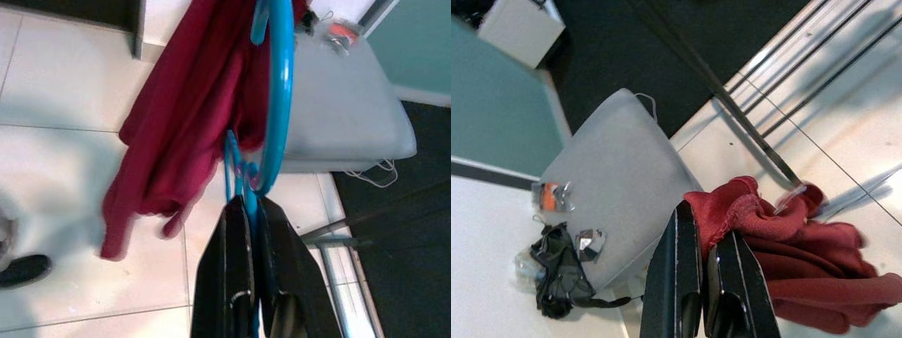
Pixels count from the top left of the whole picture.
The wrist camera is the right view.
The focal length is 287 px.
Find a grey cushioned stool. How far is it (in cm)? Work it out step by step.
Position in the image: (612, 191)
Edges: (567, 226), (672, 147)
Apparent span = sqrt((672 - 567)**2 + (226 - 147)**2) = 131 px
Actual span ~ 44.6 cm
Distance from the camera = focal length * actual span / apparent span = 287 * 44.6 / 131 = 97.7 cm
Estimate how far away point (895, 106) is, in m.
0.857
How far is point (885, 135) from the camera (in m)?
0.850
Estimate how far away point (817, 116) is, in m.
0.977
